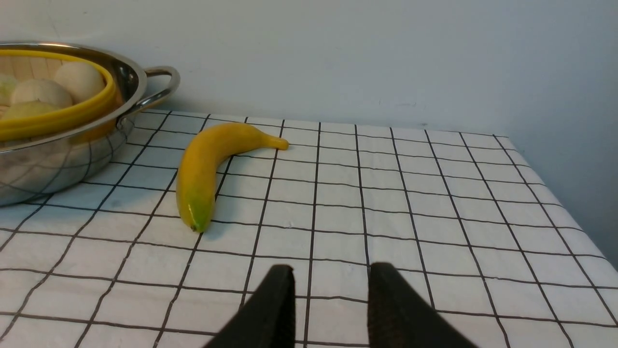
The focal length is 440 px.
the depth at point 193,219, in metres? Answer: 0.361 metres
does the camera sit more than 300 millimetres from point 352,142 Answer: Yes
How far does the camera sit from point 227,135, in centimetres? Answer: 46.2 centimetres
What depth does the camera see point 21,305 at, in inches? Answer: 11.9 inches
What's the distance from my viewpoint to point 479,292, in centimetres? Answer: 34.5 centimetres
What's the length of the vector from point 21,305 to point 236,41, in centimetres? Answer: 35.2 centimetres
